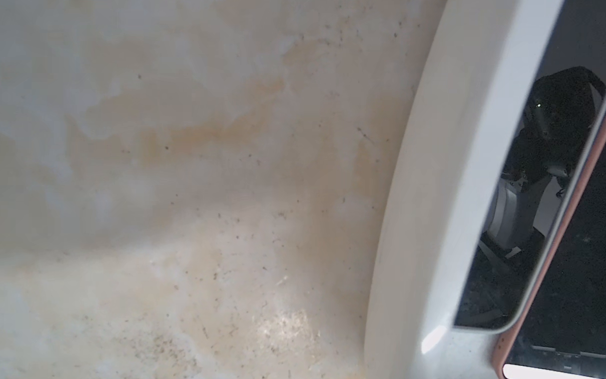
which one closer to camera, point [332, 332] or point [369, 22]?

point [369, 22]

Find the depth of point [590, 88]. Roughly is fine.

13 cm

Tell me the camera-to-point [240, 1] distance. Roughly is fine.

12 cm

